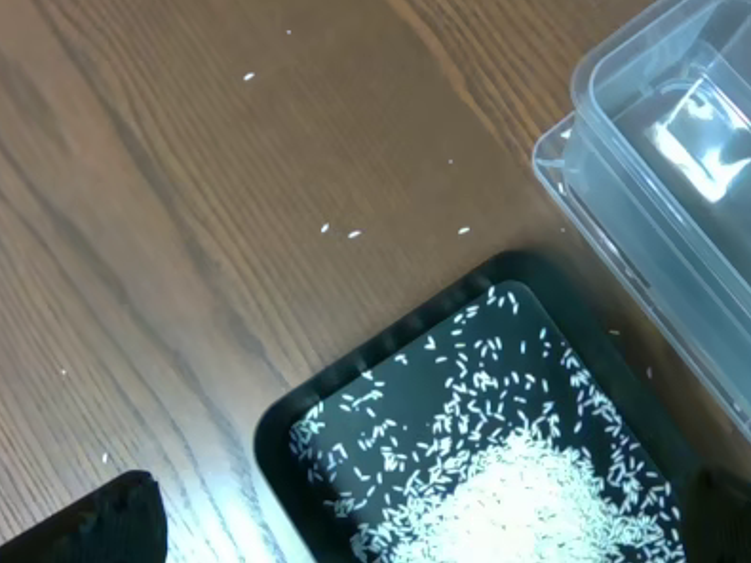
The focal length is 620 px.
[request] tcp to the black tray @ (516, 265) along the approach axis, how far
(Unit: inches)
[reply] Something like 10.6 inches.
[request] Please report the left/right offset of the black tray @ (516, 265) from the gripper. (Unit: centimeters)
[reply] From here, 6.0 centimeters to the right.
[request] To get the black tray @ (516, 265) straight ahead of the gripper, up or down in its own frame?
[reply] The gripper should go down.
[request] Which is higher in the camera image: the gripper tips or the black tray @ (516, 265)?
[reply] In the camera image, the black tray @ (516, 265) appears higher than the gripper tips.
